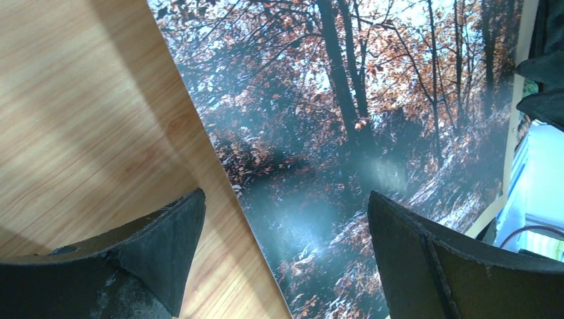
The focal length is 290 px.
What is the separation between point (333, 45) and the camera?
0.152m

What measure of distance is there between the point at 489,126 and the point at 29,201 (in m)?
0.340

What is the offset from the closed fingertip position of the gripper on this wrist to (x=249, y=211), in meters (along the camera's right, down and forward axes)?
(-0.019, 0.009, 0.009)

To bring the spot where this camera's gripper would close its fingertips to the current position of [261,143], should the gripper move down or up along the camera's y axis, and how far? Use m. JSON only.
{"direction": "up", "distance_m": 0.027}

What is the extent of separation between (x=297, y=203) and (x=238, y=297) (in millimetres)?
69

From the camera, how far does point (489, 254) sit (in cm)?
7.2

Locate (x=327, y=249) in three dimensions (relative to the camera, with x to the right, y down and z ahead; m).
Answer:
(0.029, 0.062, 0.203)

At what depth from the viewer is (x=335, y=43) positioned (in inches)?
5.97

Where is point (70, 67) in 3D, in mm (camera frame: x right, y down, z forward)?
(-79, -35, 103)

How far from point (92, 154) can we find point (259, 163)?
0.074 metres

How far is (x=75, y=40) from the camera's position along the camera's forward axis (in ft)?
0.337

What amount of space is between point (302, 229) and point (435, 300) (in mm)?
107

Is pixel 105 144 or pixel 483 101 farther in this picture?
pixel 483 101

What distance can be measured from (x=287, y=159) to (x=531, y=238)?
764 mm

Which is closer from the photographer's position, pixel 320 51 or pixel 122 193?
pixel 122 193

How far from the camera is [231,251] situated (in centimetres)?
16.7

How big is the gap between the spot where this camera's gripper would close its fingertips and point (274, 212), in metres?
0.022

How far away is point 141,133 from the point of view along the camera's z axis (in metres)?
0.123

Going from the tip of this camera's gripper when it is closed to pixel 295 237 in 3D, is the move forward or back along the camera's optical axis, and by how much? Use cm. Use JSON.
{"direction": "forward", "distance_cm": 3.3}

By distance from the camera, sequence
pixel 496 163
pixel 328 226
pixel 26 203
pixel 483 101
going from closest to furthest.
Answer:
pixel 26 203
pixel 328 226
pixel 483 101
pixel 496 163

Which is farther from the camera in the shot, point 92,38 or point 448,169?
point 448,169

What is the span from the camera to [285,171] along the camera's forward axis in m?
0.162

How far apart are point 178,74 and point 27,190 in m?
0.071

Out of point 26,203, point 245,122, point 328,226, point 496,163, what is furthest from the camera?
point 496,163

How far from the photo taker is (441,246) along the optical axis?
8.0 centimetres

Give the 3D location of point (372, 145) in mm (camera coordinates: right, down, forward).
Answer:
(56, -11, 188)

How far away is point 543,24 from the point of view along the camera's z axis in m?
0.263
